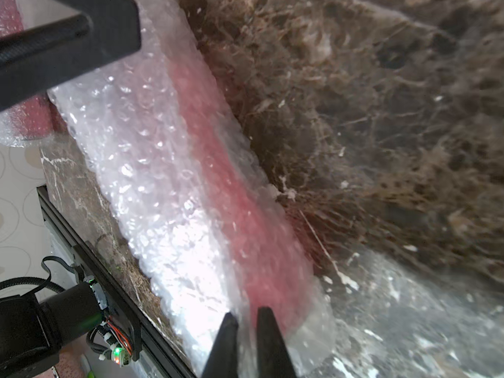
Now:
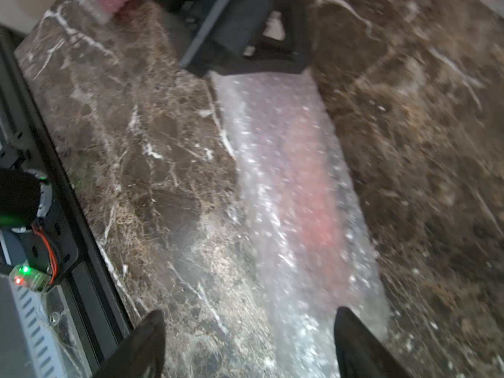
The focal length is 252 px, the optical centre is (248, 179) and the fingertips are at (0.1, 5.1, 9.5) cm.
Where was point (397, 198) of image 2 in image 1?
[272, 105]
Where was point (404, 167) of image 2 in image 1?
[255, 58]
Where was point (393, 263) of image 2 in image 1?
[314, 192]
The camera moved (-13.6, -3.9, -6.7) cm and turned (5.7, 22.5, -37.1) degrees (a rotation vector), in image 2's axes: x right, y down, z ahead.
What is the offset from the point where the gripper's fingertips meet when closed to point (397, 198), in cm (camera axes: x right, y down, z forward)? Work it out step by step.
Same point in image 1: (272, 105)
Lens distortion: small
With the camera's turn undone = (272, 105) rotated by (-5.7, -22.5, 37.1) degrees = (211, 128)
Shift in x = 211 - 397 = -186 px
Pixels from centre = 211 - 248 = -37 px
Depth = (focal length · move right - pixels from centre · move ahead) / shift = (252 · (-13.6) - (-37) · (-6.7)) / (-186) = (-3427.2 - 247.9) / (-186) = -3675.1 / (-186) = 19.8 cm
Right of the camera = (x - centre x) · depth / focal length = (397 - 248) · 19.8 / 252 = 11.7 cm
Down from the camera = (y - centre y) · depth / focal length = (198 - 179) · 19.8 / 252 = 1.5 cm
Offset = (right, down, depth) - fingertips = (11.7, 1.5, 19.8) - (0.1, 5.1, 9.5) = (11.6, -3.6, 10.3) cm
Is that point where the fingertips would close? no
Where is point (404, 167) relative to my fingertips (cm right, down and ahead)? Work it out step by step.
Same point in image 1: (255, 58)
Lens distortion: small
With the camera's turn undone = (255, 58) rotated by (-5.7, -22.5, 37.1) degrees = (225, 82)
Shift in x = 225 - 404 = -179 px
Pixels from centre = 225 - 248 = -23 px
Depth = (focal length · move right - pixels from centre · move ahead) / shift = (252 · (-13.6) - (-23) · (-6.7)) / (-179) = (-3427.2 - 154.1) / (-179) = -3581.3 / (-179) = 20.0 cm
Right of the camera = (x - centre x) · depth / focal length = (404 - 248) · 20.0 / 252 = 12.4 cm
Down from the camera = (y - centre y) · depth / focal length = (167 - 179) · 20.0 / 252 = -1.0 cm
Offset = (right, down, depth) - fingertips = (12.4, -1.0, 20.0) - (0.1, 5.1, 9.5) = (12.3, -6.1, 10.5) cm
Is that point where the fingertips would close? no
